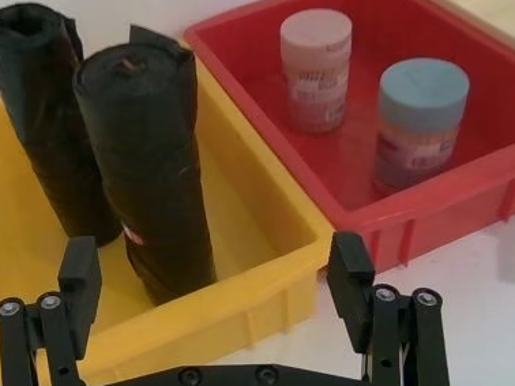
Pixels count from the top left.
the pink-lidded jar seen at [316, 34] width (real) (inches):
1.8
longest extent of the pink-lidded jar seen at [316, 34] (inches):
3.6
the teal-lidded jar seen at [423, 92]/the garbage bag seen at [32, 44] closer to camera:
garbage bag
